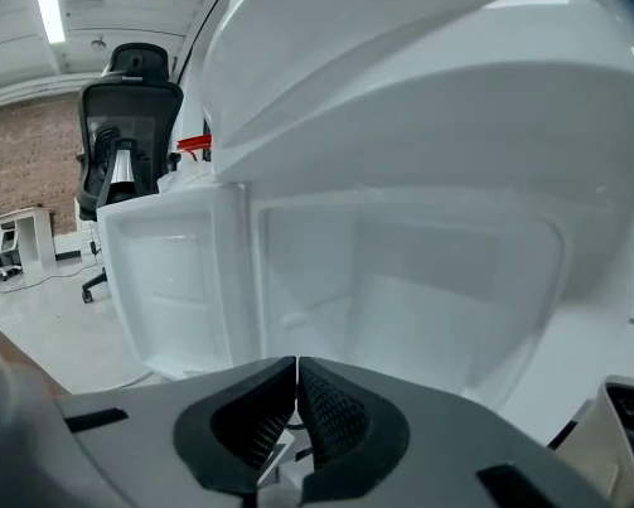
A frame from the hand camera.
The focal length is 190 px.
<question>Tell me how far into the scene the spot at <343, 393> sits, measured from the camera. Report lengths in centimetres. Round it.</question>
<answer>6cm</answer>
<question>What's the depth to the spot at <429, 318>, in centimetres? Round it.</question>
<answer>23cm</answer>
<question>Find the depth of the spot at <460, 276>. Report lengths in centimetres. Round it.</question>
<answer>20cm</answer>
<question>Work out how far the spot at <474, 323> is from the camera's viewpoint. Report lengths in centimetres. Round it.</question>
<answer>19cm</answer>
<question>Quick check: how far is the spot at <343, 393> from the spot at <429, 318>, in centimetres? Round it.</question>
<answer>22cm</answer>
